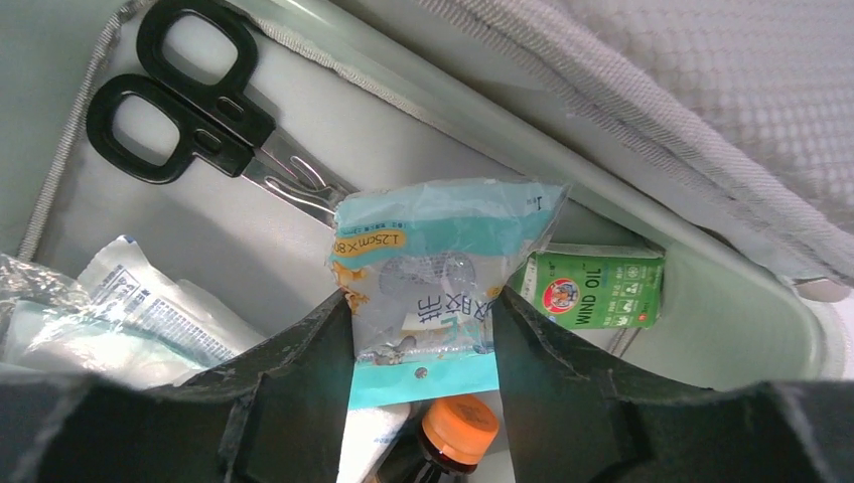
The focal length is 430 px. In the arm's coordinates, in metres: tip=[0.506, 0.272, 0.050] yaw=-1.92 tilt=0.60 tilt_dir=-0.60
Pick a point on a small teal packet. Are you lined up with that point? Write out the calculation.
Small teal packet: pixel (437, 238)
Where the gripper would land if lowered vertically: (425, 291)
Gap right in the picture ≈ -0.002 m
Gap up in the picture ≈ 0.028 m
Picture right, in the arm's axes = (cos(yaw), sin(yaw)) = (cos(-1.92), sin(-1.92)) = (-0.342, -0.940)
Picture up, in the arm's axes = (-sin(yaw), cos(yaw)) = (0.940, -0.342)
Move = gap right × picture right + gap up × picture up = -0.002 × (-0.342, -0.940) + 0.028 × (0.940, -0.342) = (0.027, -0.008) m
Target = tip + move = (0.506, 0.272) + (0.027, -0.008) = (0.533, 0.264) m
Distance to move = √(0.027² + (-0.008)²) = 0.028 m
Lined up (within 0.02 m)? 0.028 ≥ 0.02, so no
